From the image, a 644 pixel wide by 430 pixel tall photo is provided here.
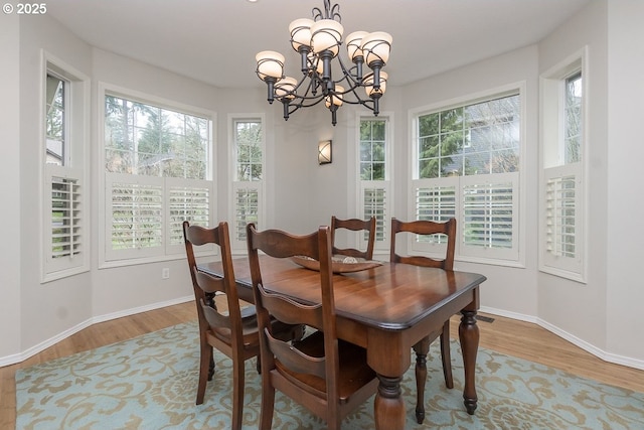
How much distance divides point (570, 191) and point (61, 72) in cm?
471

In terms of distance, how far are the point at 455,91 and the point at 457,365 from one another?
9.48 feet

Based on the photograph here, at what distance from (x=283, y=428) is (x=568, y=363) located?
84.8 inches

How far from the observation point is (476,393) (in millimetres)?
1766

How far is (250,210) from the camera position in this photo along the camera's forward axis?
4.01 metres

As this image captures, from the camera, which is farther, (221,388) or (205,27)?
(205,27)

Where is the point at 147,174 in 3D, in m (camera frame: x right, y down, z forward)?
(-2.02, -0.46, 3.45)

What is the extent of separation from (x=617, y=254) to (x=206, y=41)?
3953 mm

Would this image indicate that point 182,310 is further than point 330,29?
Yes

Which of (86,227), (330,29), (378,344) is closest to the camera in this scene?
(378,344)

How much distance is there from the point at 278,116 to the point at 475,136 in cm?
248

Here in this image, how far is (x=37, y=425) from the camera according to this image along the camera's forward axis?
5.22 ft

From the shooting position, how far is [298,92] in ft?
12.8

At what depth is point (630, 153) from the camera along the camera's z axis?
2.19m

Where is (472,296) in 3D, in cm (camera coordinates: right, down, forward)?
(80, 43, 159)

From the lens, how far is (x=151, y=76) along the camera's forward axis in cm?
341

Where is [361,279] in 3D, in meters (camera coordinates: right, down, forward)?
(0.22, 0.35, 1.63)

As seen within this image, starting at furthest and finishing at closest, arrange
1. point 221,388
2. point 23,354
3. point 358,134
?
point 358,134, point 23,354, point 221,388

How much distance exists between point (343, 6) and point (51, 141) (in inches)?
112

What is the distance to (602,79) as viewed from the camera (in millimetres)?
2316

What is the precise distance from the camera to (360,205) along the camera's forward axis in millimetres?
3852

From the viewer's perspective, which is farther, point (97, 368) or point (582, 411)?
point (97, 368)

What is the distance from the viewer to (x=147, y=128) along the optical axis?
3.46 m
